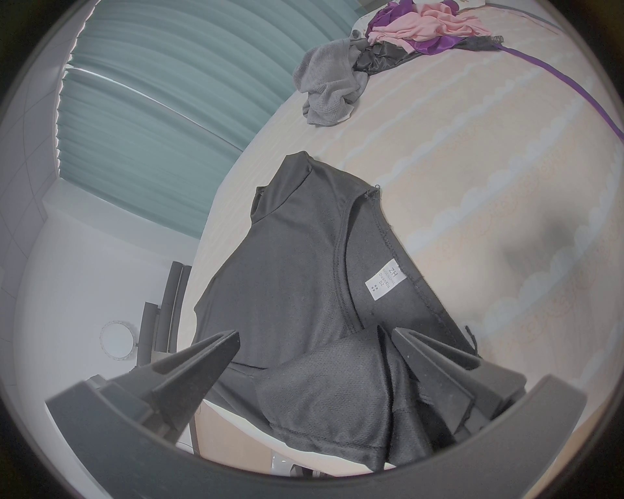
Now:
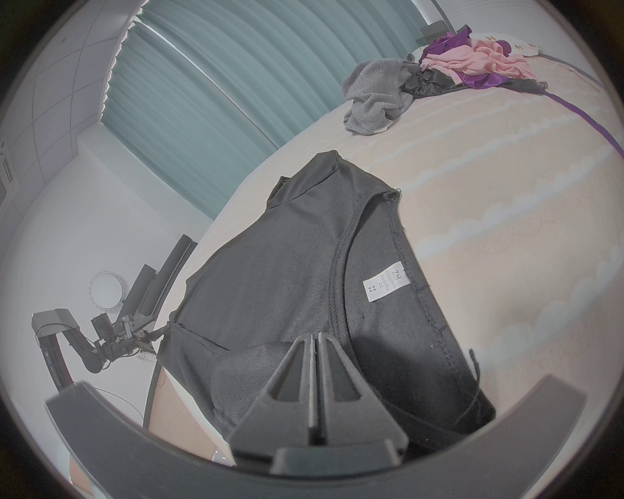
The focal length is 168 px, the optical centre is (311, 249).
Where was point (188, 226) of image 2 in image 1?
[175, 252]
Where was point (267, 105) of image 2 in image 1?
[221, 111]
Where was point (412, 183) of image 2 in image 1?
[389, 176]
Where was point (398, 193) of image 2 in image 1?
[377, 190]
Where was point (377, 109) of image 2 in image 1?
[336, 99]
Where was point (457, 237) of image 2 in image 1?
[440, 227]
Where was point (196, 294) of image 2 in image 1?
[209, 321]
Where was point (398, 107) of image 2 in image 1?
[356, 89]
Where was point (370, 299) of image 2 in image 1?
[375, 298]
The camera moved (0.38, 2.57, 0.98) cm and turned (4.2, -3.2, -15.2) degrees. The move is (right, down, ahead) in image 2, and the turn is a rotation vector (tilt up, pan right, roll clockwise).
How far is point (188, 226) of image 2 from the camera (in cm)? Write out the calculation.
Match in image 1: (175, 252)
Lens distortion: too large to triangulate
Depth by eye ≈ 211.6 cm
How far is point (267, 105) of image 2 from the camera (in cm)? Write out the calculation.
Match in image 1: (221, 111)
Lens distortion: too large to triangulate
Depth by eye ≈ 119.0 cm
